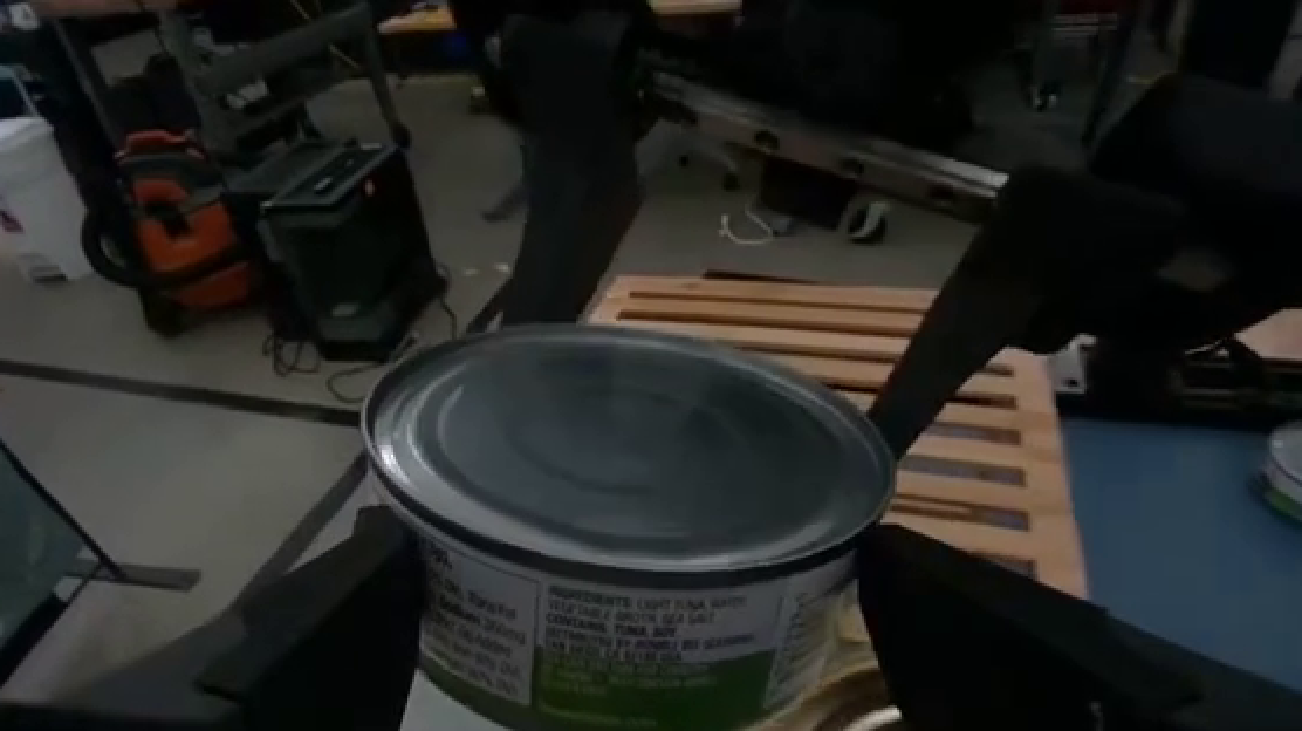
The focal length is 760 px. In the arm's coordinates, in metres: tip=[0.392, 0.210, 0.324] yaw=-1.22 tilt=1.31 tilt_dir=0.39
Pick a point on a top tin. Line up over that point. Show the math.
Top tin: at (617, 448)
Going straight down, the gripper lands at: (653, 556)
Error right in the picture ≈ -0.003 m
Error up in the picture ≈ 0.011 m
Picture right, in the arm's axes = (cos(yaw), sin(yaw)) = (cos(-1.22), sin(-1.22)) = (0.344, -0.939)
Picture up, in the arm's axes = (-sin(yaw), cos(yaw)) = (0.939, 0.344)
Move = error right × picture right + error up × picture up = -0.003 × (0.344, -0.939) + 0.011 × (0.939, 0.344) = (0.009, 0.007) m
Goal = tip + move = (0.392, 0.210) + (0.009, 0.007) = (0.401, 0.217) m
Distance to move = √(0.009² + 0.007²) = 0.011 m
Lined up before moving (within 0.02 m)? 0.011 < 0.02, so yes
